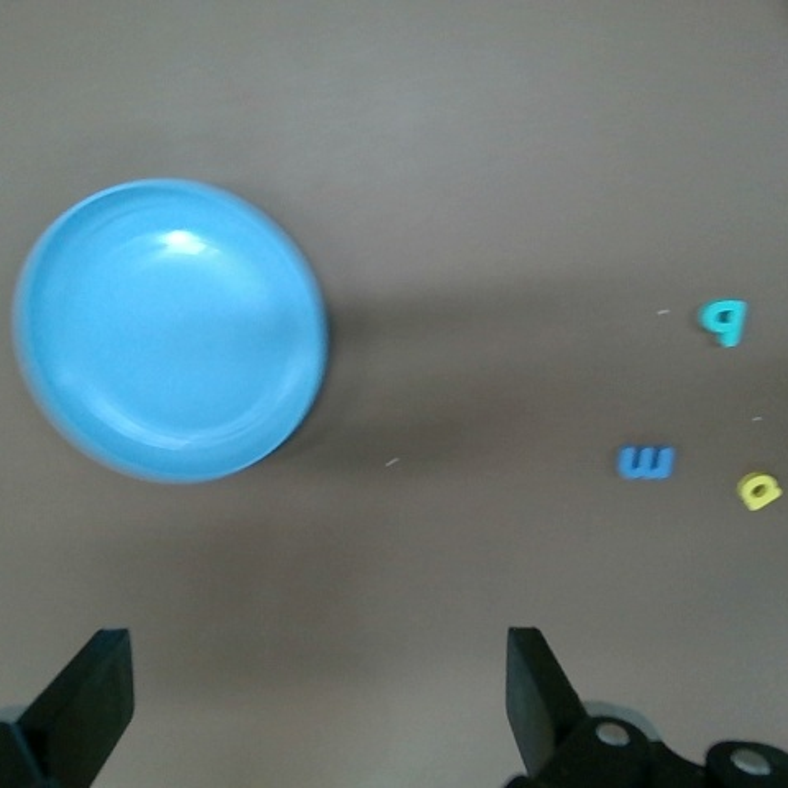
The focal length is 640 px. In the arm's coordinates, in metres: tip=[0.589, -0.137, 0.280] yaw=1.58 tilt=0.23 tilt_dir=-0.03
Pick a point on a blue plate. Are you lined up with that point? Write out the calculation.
Blue plate: pixel (171, 329)
Spot straight below the gripper: (349, 359)
Error right in the picture ≈ -0.119 m
Error up in the picture ≈ 0.025 m
Picture right, in the arm's axes = (cos(yaw), sin(yaw)) = (cos(1.58), sin(1.58)) = (-0.009, 1.000)
Picture up, in the arm's axes = (-sin(yaw), cos(yaw)) = (-1.000, -0.009)
Move = error right × picture right + error up × picture up = -0.119 × (-0.009, 1.000) + 0.025 × (-1.000, -0.009) = (-0.024, -0.119) m
Target = tip + move = (0.589, -0.137) + (-0.024, -0.119) = (0.565, -0.256) m
Length of the move = √((-0.024)² + (-0.119)²) = 0.121 m
Lined up (within 0.02 m)? 0.121 ≥ 0.02, so no
